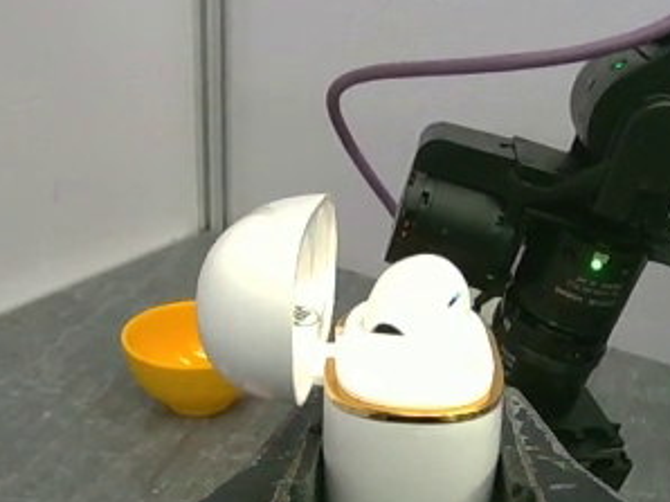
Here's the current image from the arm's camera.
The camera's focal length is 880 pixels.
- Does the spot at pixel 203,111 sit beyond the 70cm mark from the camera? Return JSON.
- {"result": true}
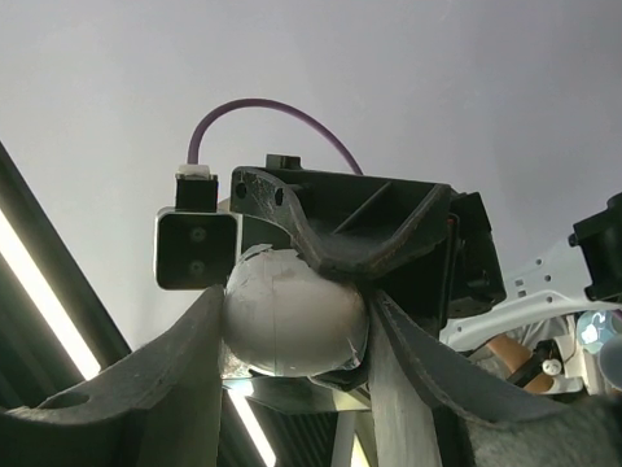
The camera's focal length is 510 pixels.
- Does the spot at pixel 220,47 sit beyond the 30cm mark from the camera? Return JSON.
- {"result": true}
